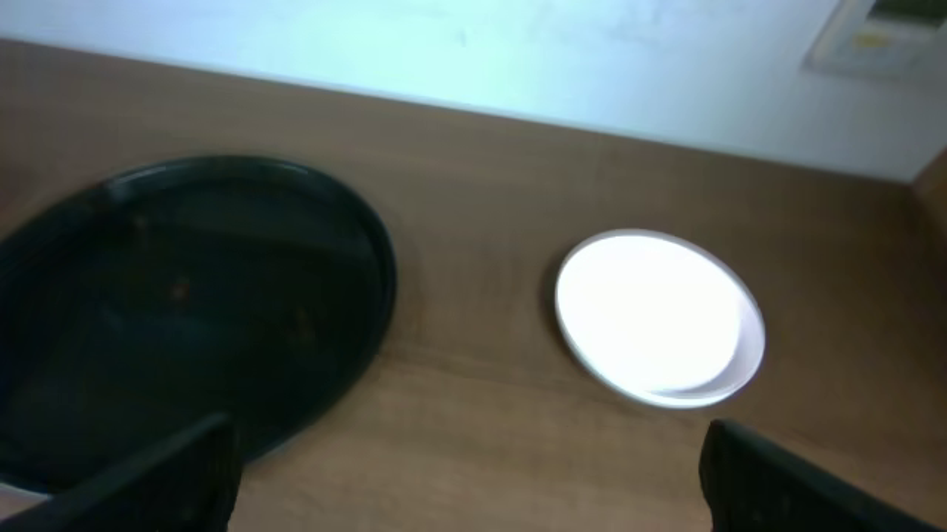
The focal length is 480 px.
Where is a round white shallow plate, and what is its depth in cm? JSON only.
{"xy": [656, 305], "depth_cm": 47.4}
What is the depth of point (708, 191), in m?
0.61
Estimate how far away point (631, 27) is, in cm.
57.2
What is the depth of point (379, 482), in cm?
34.6
